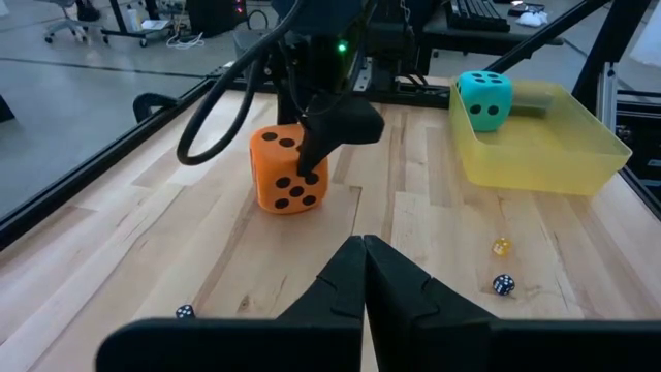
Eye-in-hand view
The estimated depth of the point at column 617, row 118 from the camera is 60.1 cm.
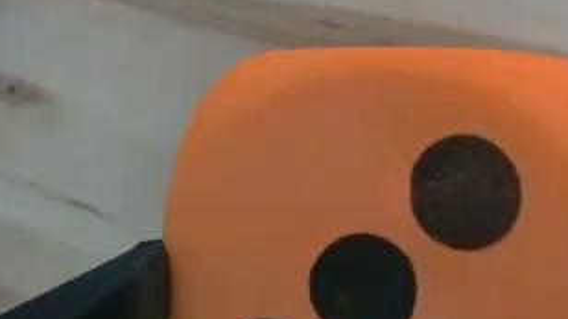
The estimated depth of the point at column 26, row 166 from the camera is 19.8 cm.
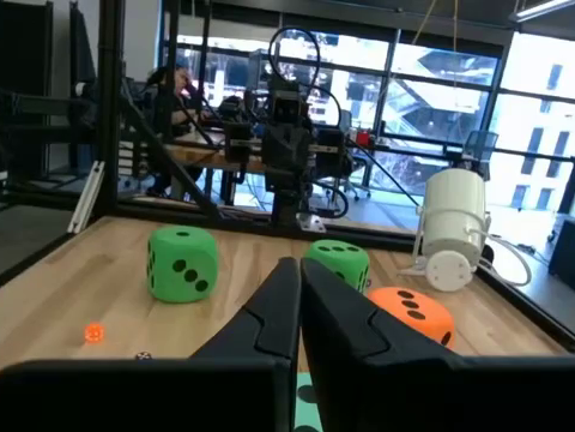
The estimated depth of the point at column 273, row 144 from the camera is 59.9 cm.
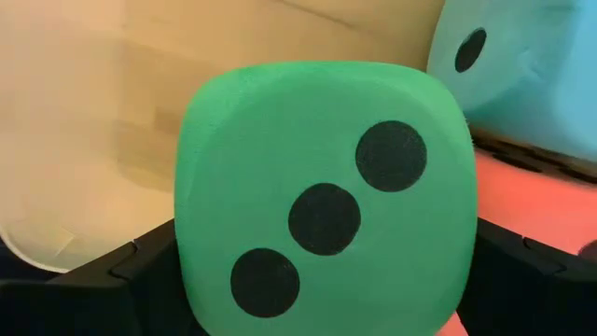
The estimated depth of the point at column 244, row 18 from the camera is 15.3 cm.
